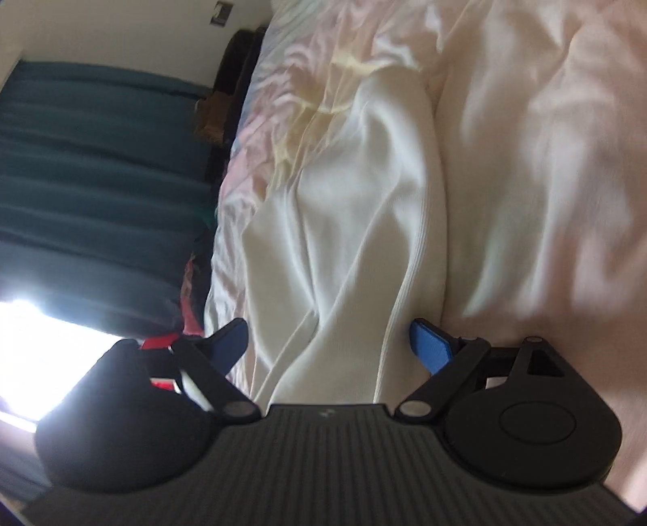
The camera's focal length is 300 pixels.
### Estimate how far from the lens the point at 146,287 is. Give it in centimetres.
about 137.8 centimeters

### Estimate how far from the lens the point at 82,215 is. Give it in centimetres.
about 122.6 centimeters

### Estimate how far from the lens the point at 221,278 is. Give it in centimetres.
about 55.8 centimeters

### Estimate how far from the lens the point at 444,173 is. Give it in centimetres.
about 14.8 centimeters

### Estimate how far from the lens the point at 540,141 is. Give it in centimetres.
about 10.1 centimeters

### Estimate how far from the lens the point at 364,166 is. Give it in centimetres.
about 18.1 centimeters

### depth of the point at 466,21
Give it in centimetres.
about 13.9 centimeters

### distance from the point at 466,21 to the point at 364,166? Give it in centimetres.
about 12.7 centimeters

